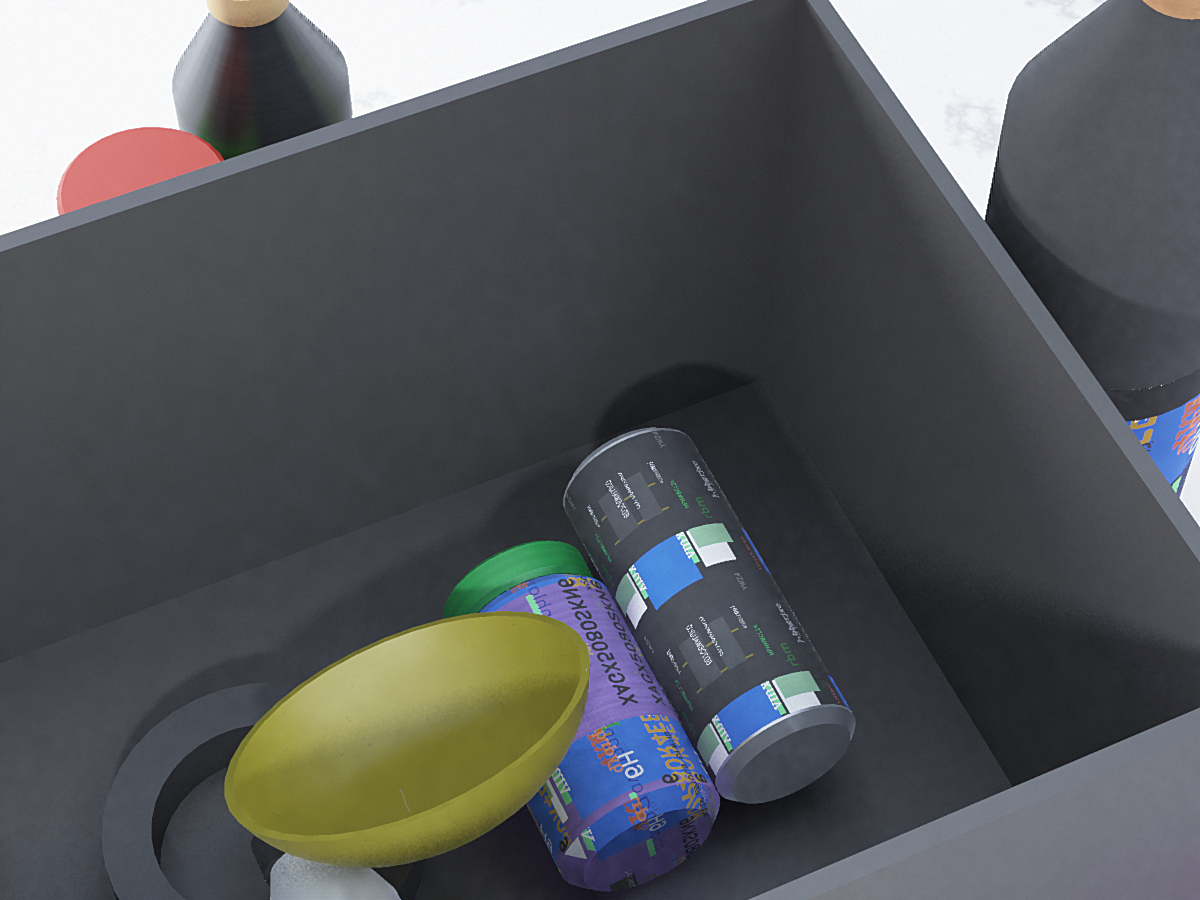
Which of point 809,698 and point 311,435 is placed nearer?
point 809,698

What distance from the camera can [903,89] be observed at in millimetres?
1147

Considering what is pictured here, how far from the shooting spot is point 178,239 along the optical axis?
0.84 m

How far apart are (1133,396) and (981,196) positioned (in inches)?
10.34

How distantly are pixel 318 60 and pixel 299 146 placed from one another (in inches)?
5.21

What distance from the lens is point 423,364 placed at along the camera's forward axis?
948mm

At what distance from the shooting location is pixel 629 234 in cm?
94.2

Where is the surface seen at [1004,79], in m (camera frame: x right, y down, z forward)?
(0.175, -0.160, 1.150)

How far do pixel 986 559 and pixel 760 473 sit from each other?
0.15 meters

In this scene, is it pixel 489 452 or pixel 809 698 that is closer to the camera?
pixel 809 698

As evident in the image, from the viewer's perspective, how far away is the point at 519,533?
101.1 centimetres

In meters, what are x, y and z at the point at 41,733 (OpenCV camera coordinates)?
(-0.201, 0.102, 0.961)

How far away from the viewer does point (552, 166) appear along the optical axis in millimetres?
893

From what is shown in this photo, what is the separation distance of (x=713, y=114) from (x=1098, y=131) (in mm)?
162

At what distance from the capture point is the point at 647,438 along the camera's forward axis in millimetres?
950

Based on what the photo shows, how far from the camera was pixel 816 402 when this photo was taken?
1.00 metres

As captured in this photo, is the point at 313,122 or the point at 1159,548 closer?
the point at 1159,548

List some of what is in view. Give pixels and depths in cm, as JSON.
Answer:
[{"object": "jar", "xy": [624, 740], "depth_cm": 89.2}]
